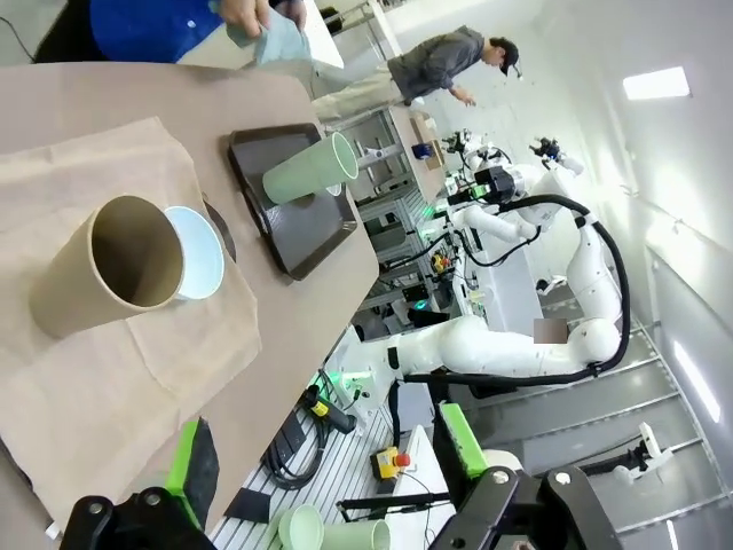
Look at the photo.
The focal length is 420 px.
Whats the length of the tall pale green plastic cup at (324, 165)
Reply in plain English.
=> Probably 17.5 centimetres.
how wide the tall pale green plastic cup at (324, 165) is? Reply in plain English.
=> It measures about 7.4 centimetres.
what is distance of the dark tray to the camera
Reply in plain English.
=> About 83.1 centimetres.
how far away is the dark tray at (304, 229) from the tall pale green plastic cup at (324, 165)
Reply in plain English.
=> roughly 19.0 centimetres
